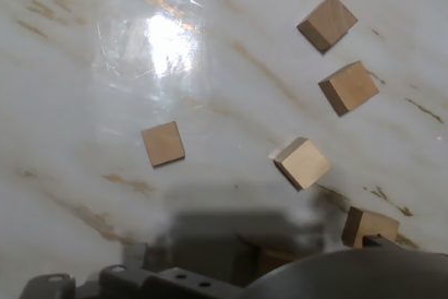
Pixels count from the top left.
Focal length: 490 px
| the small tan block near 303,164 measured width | 3.3 centimeters |
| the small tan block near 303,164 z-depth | 39.6 centimeters |
